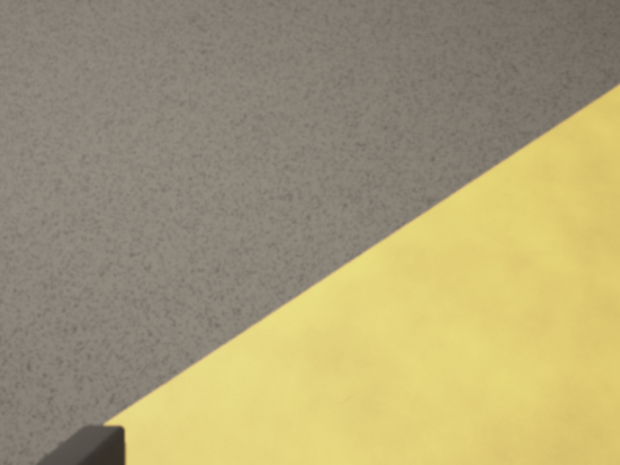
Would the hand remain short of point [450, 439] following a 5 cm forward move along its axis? Yep
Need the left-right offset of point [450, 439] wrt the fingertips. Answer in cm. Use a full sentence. The lateral shift required before the jaws line up with point [450, 439] is 2.5 cm to the right.
